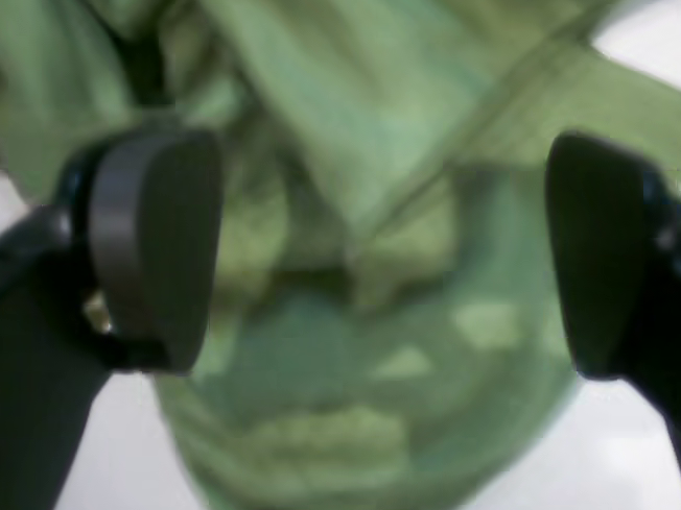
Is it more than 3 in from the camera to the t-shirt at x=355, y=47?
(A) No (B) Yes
(B)
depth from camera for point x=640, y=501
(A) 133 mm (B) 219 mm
(B)
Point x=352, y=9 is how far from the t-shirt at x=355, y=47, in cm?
0.9 cm
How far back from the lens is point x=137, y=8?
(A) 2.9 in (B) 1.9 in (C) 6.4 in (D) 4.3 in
(C)
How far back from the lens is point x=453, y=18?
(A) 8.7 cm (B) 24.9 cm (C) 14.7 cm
(C)
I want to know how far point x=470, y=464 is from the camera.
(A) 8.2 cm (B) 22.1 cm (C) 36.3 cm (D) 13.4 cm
(B)
